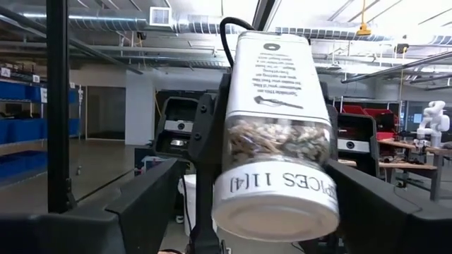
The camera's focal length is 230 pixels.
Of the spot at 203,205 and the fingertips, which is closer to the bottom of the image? the spot at 203,205
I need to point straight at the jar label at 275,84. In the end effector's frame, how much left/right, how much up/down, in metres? 0.013 metres right, then 0.037 metres up
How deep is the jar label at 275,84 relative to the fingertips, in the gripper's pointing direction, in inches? 0.6 inches
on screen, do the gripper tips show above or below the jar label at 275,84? below
